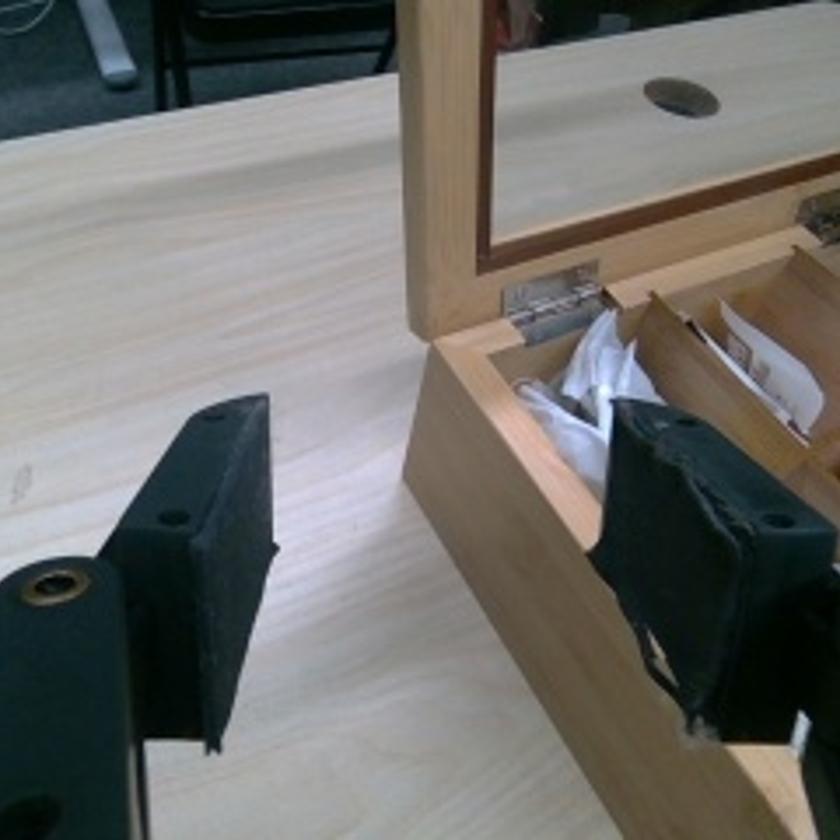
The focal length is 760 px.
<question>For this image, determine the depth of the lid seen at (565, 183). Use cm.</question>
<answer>24.8</answer>
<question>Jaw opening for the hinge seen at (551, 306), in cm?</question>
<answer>1.8</answer>
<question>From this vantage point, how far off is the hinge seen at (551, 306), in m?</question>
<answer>0.244</answer>
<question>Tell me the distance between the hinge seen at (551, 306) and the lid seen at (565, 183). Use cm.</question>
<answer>4.1</answer>
